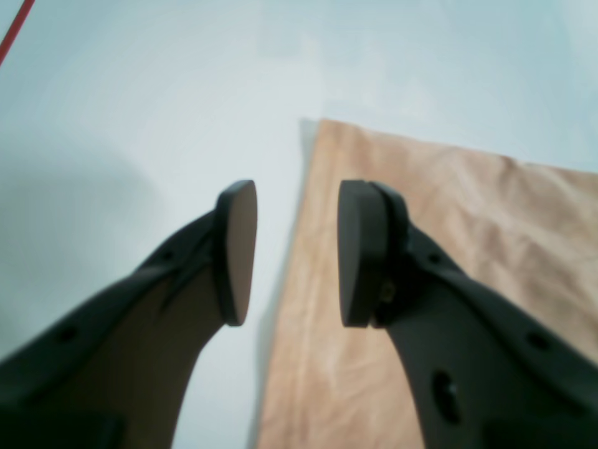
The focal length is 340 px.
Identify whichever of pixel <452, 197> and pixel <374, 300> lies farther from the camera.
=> pixel <452, 197>
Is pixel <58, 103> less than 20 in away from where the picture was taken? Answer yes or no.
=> Yes.
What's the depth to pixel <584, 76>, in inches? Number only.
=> 9.8
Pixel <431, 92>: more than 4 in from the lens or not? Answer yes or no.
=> Yes.
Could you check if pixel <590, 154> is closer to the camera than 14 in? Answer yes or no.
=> Yes.
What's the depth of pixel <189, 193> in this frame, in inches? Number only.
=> 8.8
